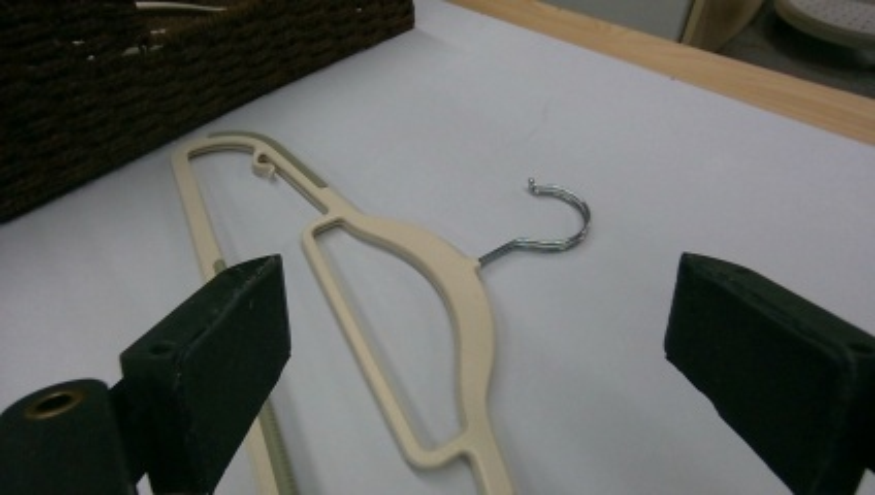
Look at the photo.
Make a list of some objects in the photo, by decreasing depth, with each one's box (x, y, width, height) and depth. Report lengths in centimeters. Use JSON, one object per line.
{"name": "dark brown wicker basket", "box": [0, 0, 413, 223], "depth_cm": 28.5}
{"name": "beige plastic clothes hanger", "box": [173, 132, 417, 363], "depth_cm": 23.6}

